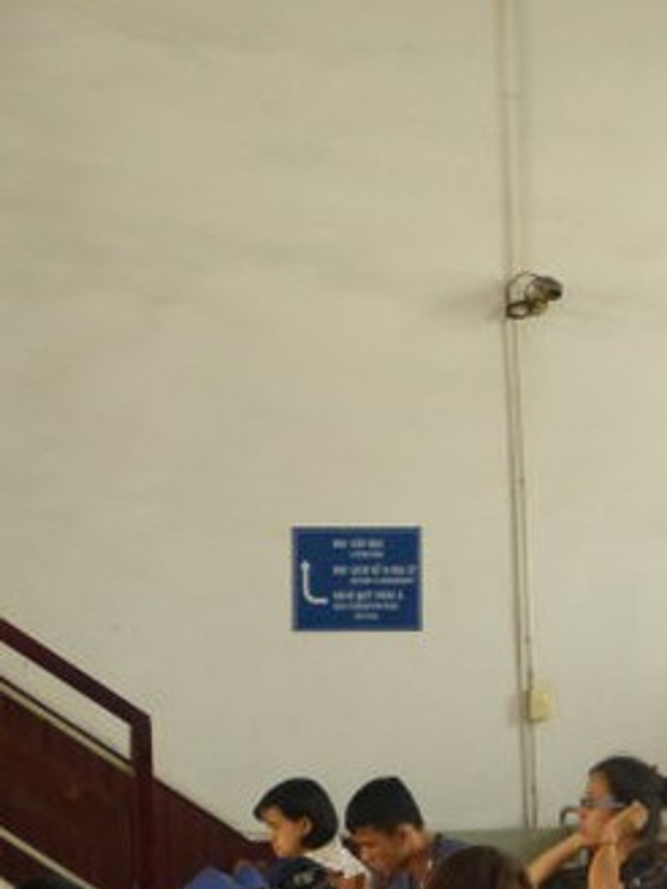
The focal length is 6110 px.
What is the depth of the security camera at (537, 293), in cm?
2350.0
